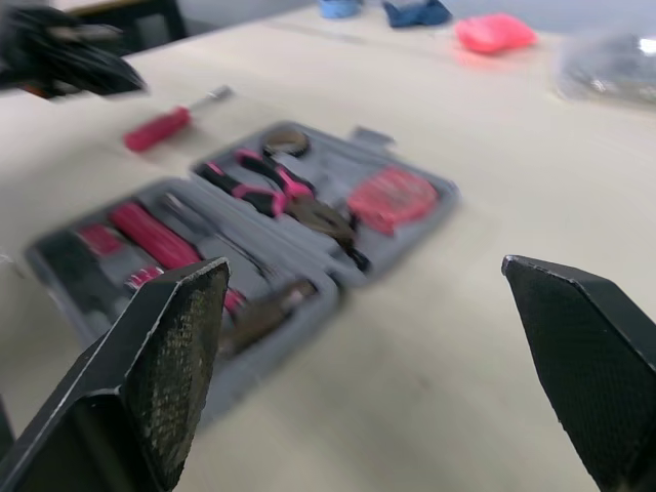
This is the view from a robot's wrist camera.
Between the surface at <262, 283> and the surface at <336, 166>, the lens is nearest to the surface at <262, 283>.
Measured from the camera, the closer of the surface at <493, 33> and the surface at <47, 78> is the surface at <47, 78>.
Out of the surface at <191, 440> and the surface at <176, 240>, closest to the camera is the surface at <191, 440>.
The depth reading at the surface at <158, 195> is 0.31 metres.
